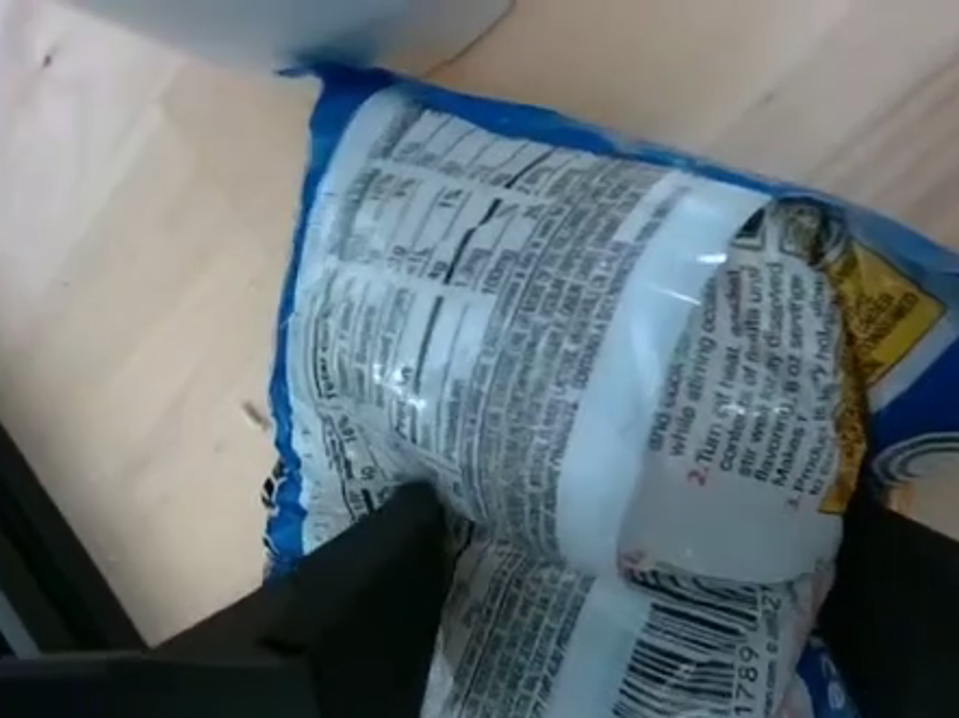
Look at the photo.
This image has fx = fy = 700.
Operator: Work out where to send the fingers, relative to themselves, to reach the blue-and-white packet at pixel x=602, y=454.
(A) left by 0.6 cm; up by 2.4 cm; back by 2.8 cm
(B) left by 0.6 cm; down by 2.4 cm; back by 2.8 cm
Robot: (A)
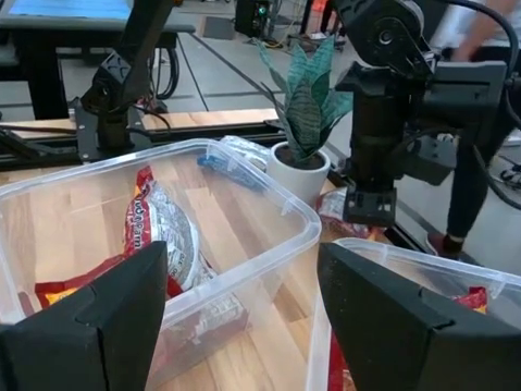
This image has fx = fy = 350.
Operator: Work out where to send the fingers, relative to themselves, to reach the plant at pixel x=301, y=102.
(A) left by 10.9 cm; up by 0.8 cm; forward by 39.5 cm
(B) right by 10.9 cm; up by 0.8 cm; forward by 39.5 cm
Robot: (B)
